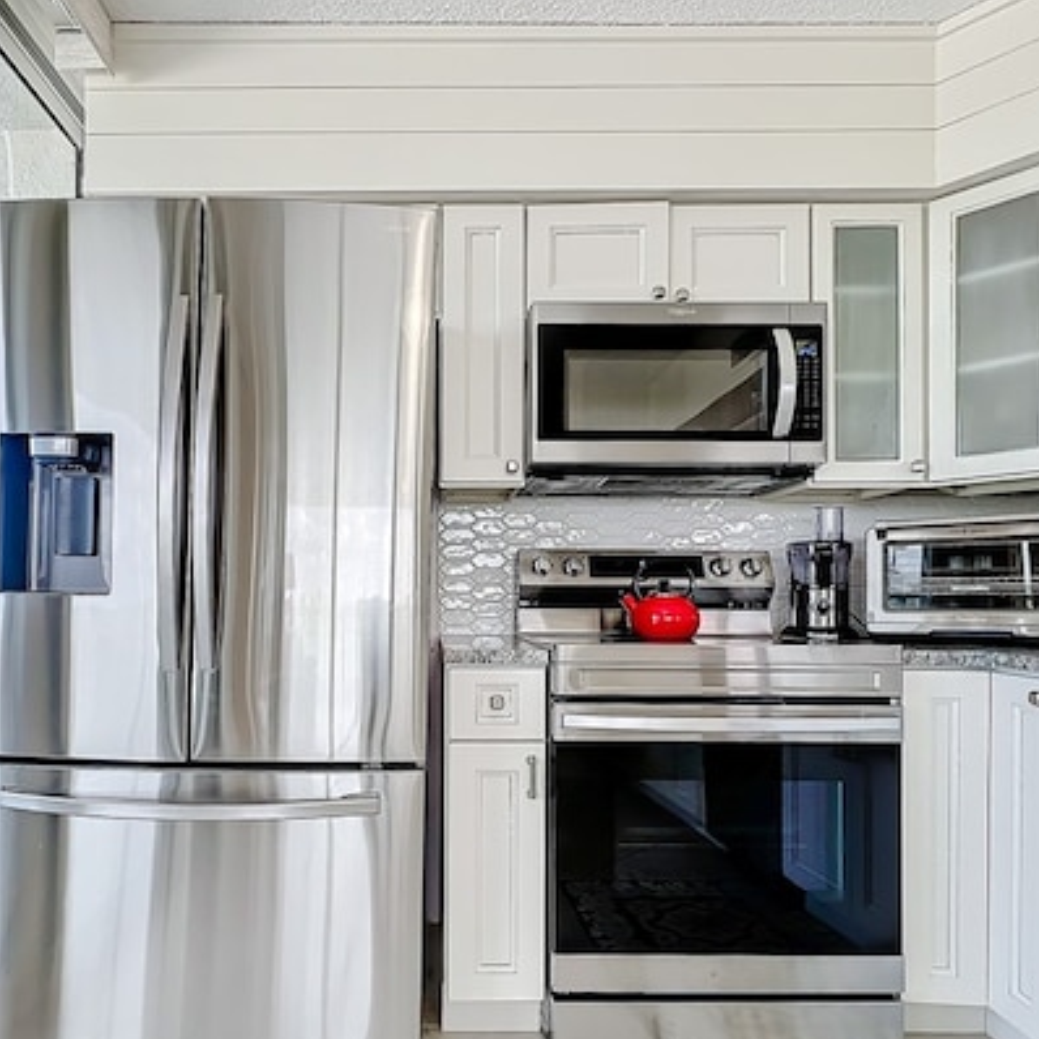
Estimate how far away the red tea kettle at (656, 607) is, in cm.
209.2
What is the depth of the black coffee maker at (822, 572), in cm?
225.6
